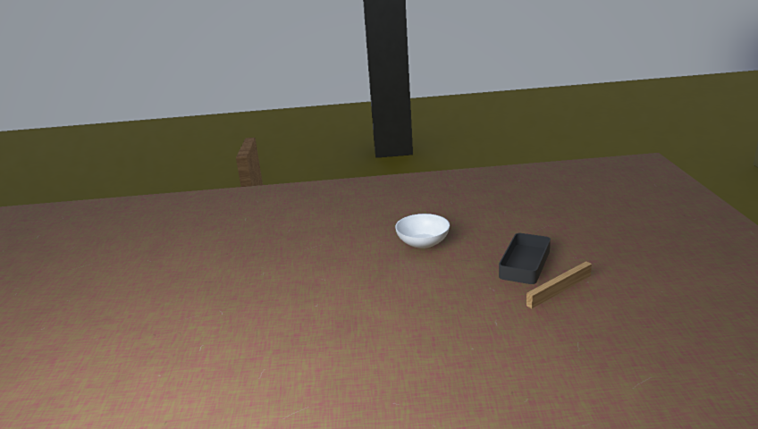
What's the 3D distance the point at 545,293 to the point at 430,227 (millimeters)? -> 265
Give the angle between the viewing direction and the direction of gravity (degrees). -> 65
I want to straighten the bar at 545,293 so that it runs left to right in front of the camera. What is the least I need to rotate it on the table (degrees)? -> 36
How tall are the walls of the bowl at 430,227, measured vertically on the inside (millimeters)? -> 29
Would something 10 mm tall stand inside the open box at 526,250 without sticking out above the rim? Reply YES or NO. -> YES.
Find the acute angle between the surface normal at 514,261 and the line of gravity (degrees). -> 1
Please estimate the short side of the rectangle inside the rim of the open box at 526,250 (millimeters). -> 53
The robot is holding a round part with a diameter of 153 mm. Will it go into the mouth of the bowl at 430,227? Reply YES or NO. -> NO.
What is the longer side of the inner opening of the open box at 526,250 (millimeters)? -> 109
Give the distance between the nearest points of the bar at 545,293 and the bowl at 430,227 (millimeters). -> 194
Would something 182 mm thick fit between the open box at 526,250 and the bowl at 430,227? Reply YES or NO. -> NO.
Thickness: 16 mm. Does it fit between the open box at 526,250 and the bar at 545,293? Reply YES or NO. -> YES.
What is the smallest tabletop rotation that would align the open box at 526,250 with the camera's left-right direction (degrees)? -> 65
